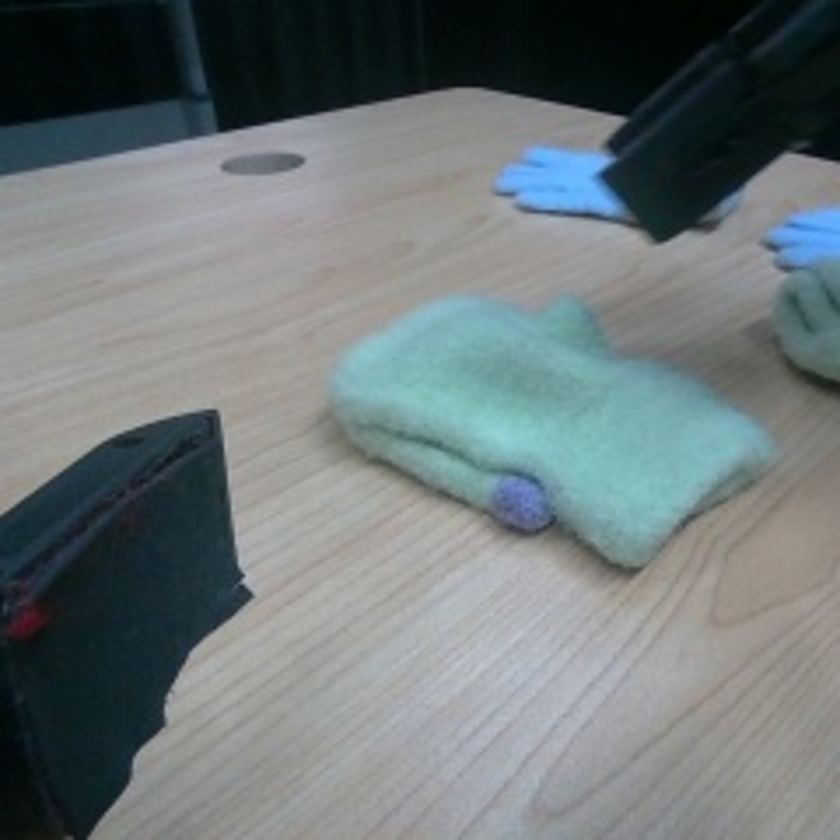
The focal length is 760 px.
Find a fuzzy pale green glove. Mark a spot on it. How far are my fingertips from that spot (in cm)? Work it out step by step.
Where the fingertips would meet: pixel (582, 471), depth ≈ 11.4 cm
Fuzzy pale green glove: pixel (558, 428), depth ≈ 19.8 cm
Forward = object depth − fingertip depth = 19.8 − 11.4 = 8.4 cm
Right of the fingertips ≈ 0.1 cm
Down from the fingertips ≈ -0.5 cm
Total distance = √(forward² + right² + down²) = √(8.4² + 0.1² + (-0.5)²) = 8.4 cm
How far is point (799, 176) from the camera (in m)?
0.45
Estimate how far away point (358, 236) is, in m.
0.36
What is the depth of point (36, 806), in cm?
6.1
